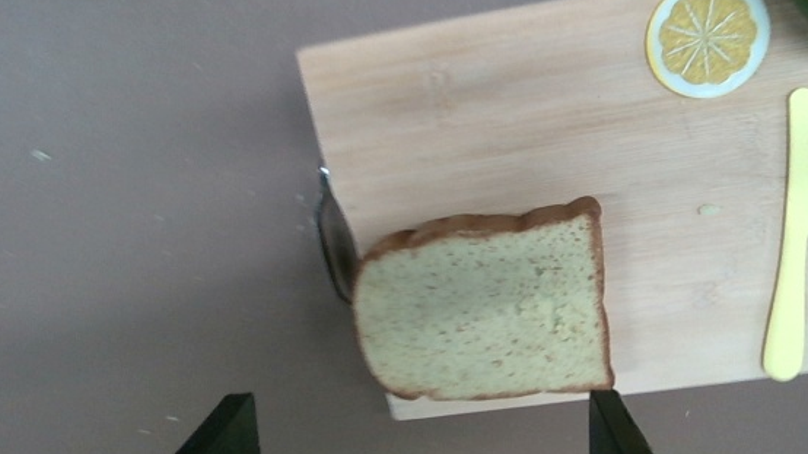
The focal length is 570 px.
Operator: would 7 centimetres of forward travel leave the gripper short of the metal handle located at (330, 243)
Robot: yes
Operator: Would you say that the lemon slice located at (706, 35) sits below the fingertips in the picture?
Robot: no
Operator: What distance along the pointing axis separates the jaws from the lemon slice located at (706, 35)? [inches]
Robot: about 4.9 inches
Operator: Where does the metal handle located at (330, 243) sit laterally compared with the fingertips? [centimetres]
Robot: left 6.5 centimetres
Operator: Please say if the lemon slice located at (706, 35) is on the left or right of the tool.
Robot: right
